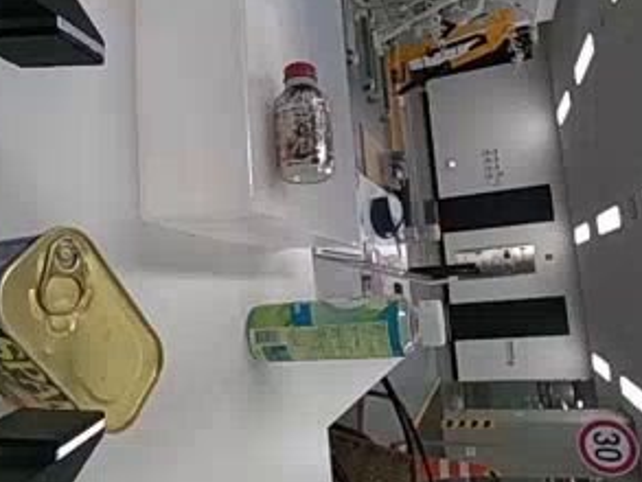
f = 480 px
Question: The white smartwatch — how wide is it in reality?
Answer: can't see any white smartwatch

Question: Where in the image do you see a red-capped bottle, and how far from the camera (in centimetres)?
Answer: (303, 128), 50.9 centimeters

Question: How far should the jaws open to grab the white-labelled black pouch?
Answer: not in frame

